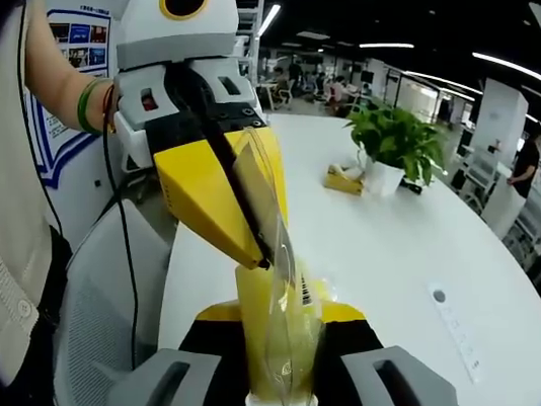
Which one's nearer, the spot at pixel (383, 189) or the white table seen at (392, 260)?
The white table seen at (392, 260)
what is distance of the spot at pixel (320, 148) to the camera
Roughly is fine.
105 cm
depth check: the spot at pixel (224, 273) beyond the potted plant seen at (396, 145)?
No
What's the z-distance of the spot at pixel (223, 75) from the camera? Roughly is fine.
11 cm
